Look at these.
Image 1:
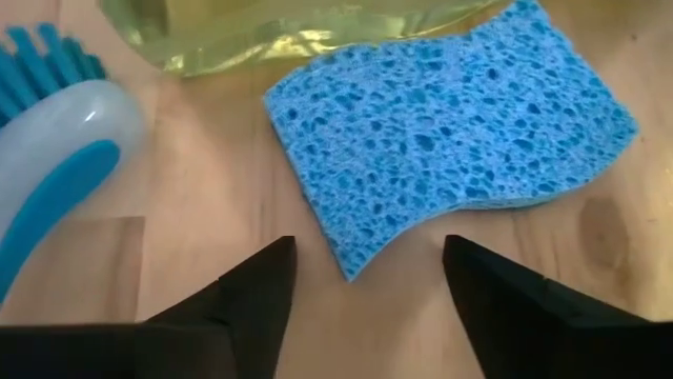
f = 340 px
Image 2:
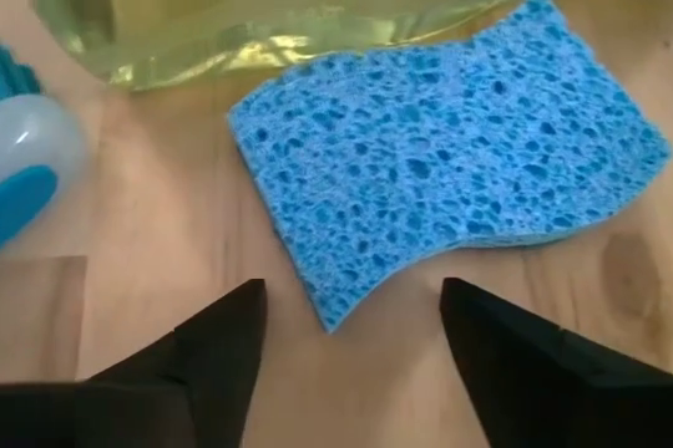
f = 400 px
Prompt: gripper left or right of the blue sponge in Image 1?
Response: left

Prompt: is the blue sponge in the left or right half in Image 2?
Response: right

